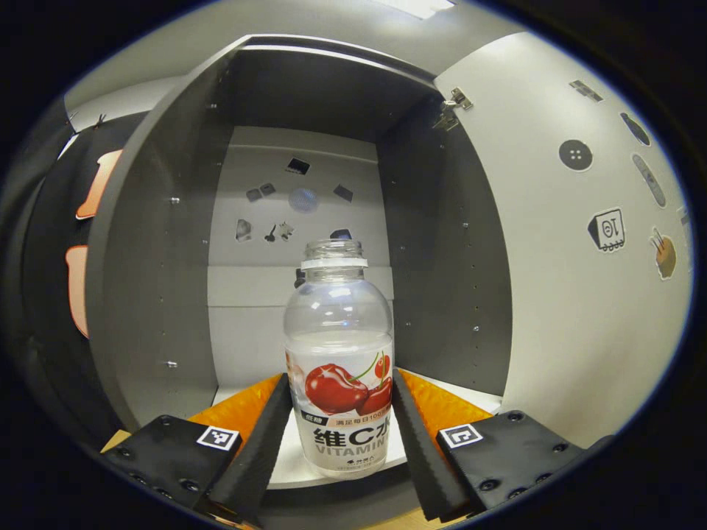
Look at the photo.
Q: how far apart the point at (215, 138) and the upright bottle located at (339, 361)
[centimetres] No need to be exact.
A: 39
Q: How far does the upright bottle located at (339, 361) lie from the point of view of this shot in centimetres? No need to be exact.
A: 10
Q: Say how far the point at (336, 397) is from the cabinet located at (156, 294). [centimetres] No need to be exact.
A: 16
